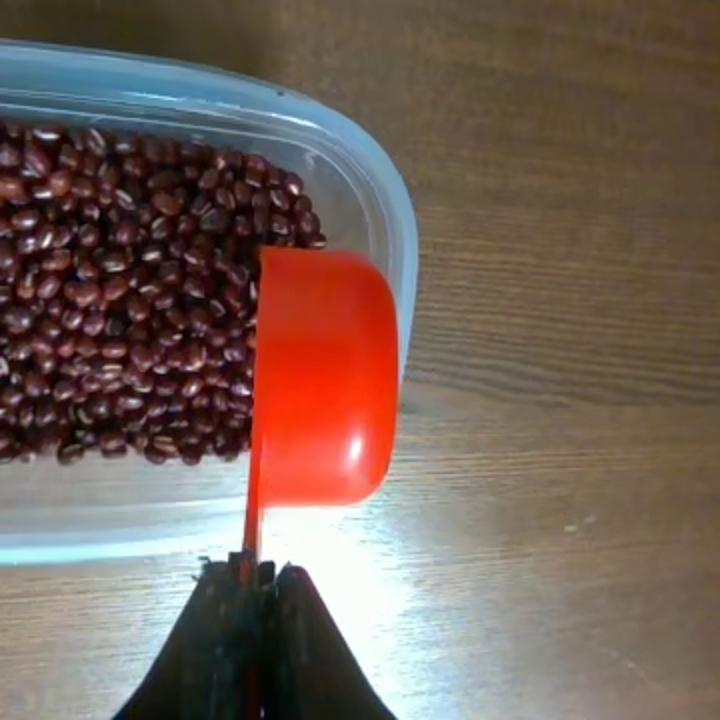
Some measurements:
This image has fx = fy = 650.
Operator: Toward which side of the frame must the red scoop @ (x=325, y=381) be moved to get to the beans @ (x=13, y=281)? Say left or right.
Robot: Left
Operator: With the tub @ (x=33, y=531) as the goal, is the required motion of the red scoop @ (x=325, y=381) to the left or to the right in the image?
Robot: Left
Operator: To reach where the red scoop @ (x=325, y=381) sits, must the beans @ (x=13, y=281) move closer to the camera or farther from the camera?
Robot: Closer
